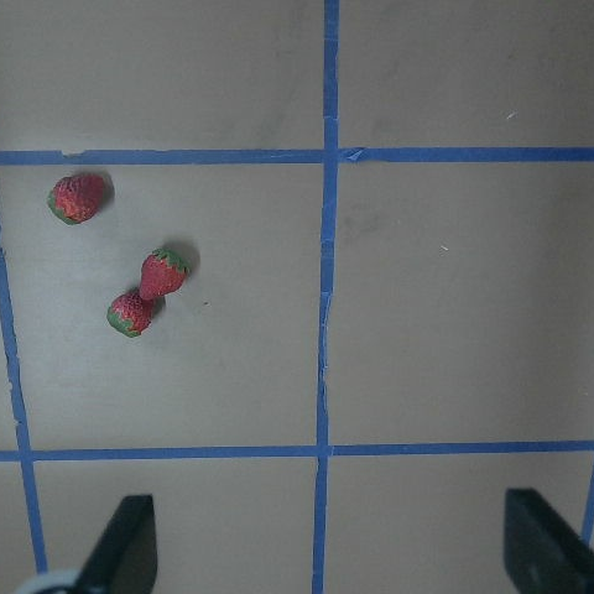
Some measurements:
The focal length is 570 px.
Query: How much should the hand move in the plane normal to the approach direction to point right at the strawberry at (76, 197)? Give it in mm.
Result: You'd move 153 millimeters to the left and 102 millimeters up.
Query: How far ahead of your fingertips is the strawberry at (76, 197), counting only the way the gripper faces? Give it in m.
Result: Around 0.235 meters forward.
